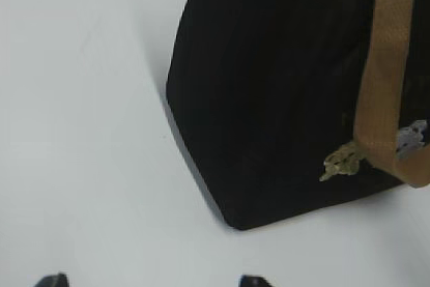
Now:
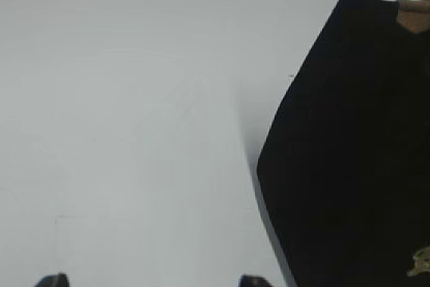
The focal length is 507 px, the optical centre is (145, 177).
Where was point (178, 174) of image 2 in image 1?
[85, 113]
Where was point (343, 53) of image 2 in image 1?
out of view
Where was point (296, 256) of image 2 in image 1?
[215, 180]
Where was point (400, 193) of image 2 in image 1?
[306, 104]
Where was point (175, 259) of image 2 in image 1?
[95, 204]
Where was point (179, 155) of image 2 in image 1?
[83, 92]
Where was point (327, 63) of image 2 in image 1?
out of view
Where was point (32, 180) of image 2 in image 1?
out of view
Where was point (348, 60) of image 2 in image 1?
out of view
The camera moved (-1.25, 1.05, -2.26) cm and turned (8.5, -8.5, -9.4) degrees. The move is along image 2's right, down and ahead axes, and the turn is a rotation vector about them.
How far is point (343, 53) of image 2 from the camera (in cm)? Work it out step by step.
Match in image 1: out of view, so can't triangulate
Depth by eye ~ 32.5 cm
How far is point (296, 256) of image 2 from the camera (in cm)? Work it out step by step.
Match in image 1: (215, 180)
Lens distortion: small
With the camera's turn undone = (215, 180) rotated by (-8.5, 8.5, 9.4) degrees = (287, 275)
Parallax in y = 275 - 256 = 19 px
Pixels from centre = 275 - 177 = 98 px
Depth = (focal length * move down - pixels from centre * move ahead) / parallax = (507 * 1.05 - 98 * (-2.26)) / 19 = (532.35 - (-221.48)) / 19 = 753.83 / 19 = 39.7 cm
